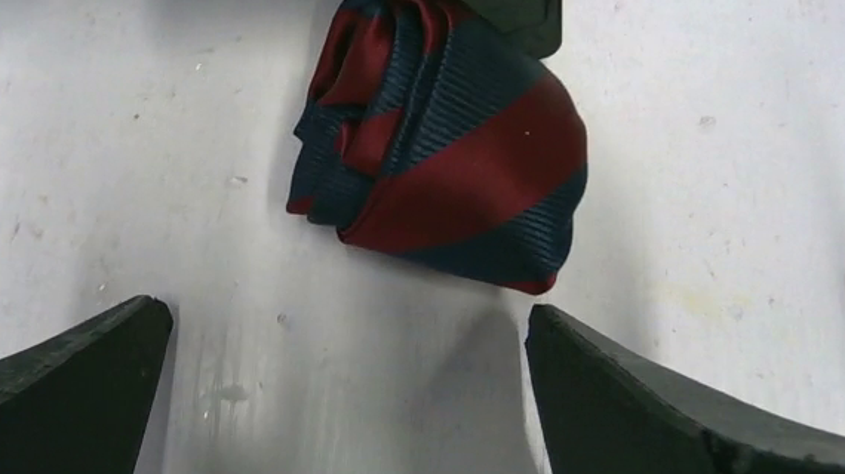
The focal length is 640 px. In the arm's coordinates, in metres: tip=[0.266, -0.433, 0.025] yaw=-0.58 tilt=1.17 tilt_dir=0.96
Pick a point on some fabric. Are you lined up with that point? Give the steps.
Fabric: at (441, 168)
Spot straight below the gripper: (342, 321)
Error right in the image ≈ 0.019 m
Error up in the image ≈ 0.027 m
Image right, in the arm's axes = (cos(yaw), sin(yaw)) = (cos(-0.58), sin(-0.58)) = (0.836, -0.548)
Image up, in the arm's axes = (-sin(yaw), cos(yaw)) = (0.548, 0.836)
Move = error right * image right + error up * image up = 0.019 * (0.836, -0.548) + 0.027 * (0.548, 0.836) = (0.031, 0.012) m
Target = tip + move = (0.266, -0.433) + (0.031, 0.012) = (0.297, -0.421) m
Distance to move = sqrt(0.031^2 + 0.012^2) = 0.033 m
Lined up (within 0.02 m)? 0.033 >= 0.02, so no
